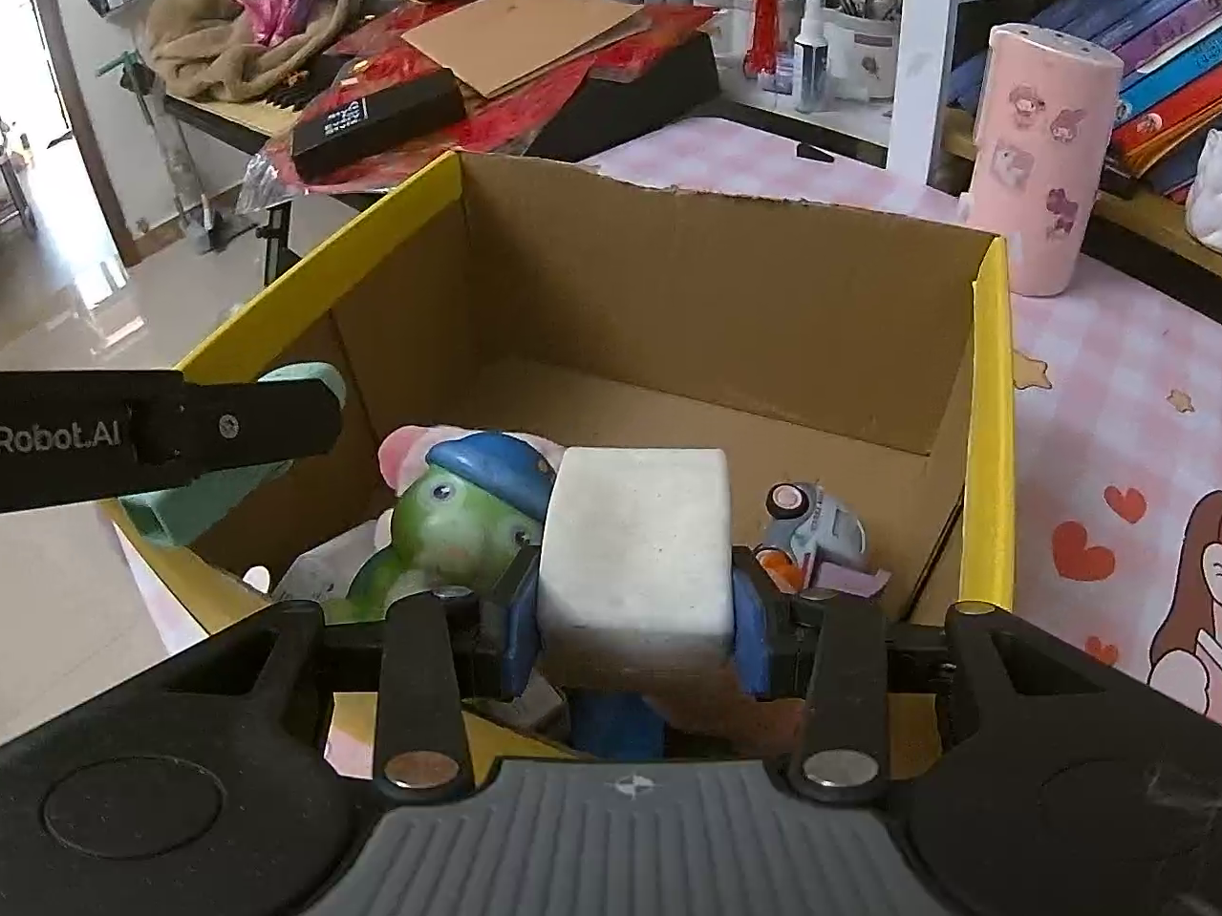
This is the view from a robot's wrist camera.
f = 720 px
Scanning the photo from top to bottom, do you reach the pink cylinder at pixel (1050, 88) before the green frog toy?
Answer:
Yes.
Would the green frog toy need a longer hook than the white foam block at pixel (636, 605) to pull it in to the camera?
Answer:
Yes.
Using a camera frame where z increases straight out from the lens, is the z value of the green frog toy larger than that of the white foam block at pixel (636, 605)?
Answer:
Yes.
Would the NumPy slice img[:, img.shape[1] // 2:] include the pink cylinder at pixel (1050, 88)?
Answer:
Yes.
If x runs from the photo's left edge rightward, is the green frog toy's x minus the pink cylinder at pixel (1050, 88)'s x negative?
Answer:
Yes.
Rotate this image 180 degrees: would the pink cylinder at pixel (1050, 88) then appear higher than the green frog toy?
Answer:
No.
